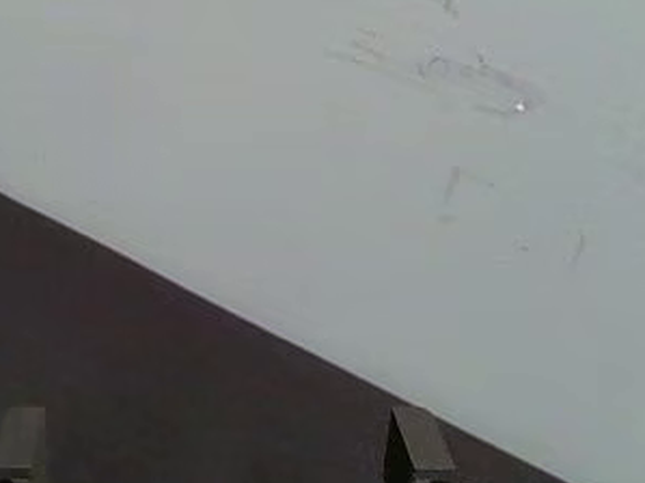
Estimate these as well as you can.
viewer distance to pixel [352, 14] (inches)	14.7
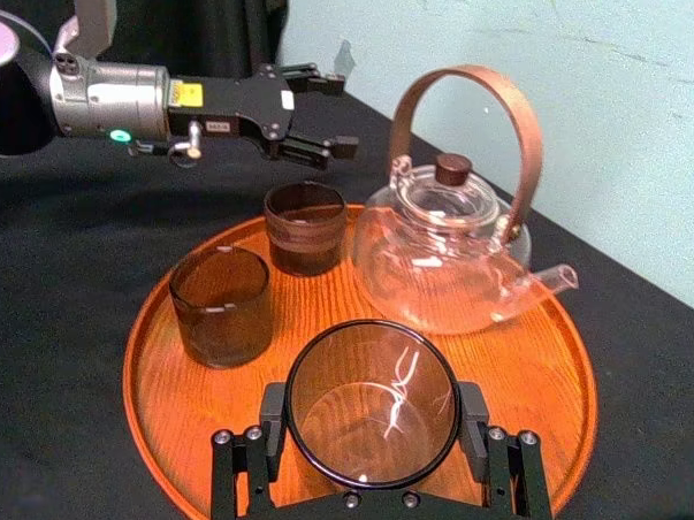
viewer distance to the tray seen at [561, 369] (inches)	13.0
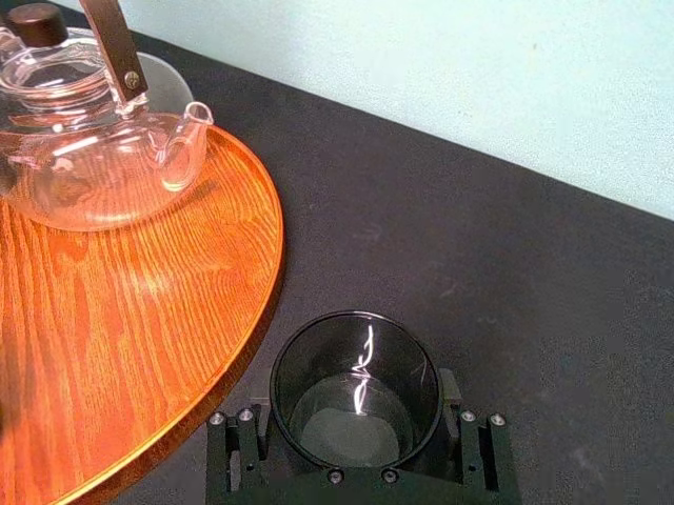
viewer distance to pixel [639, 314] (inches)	9.7
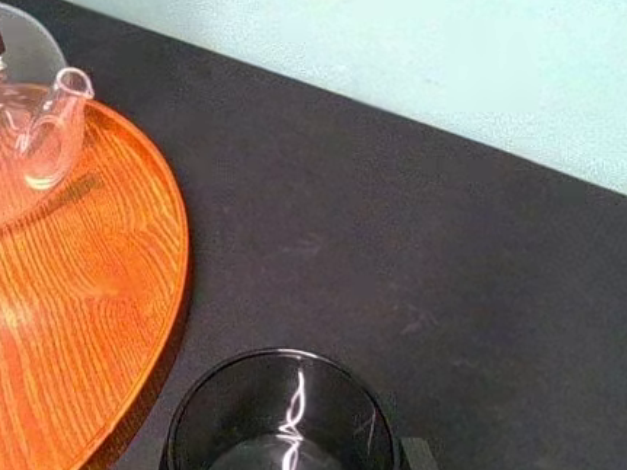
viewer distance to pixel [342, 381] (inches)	7.1
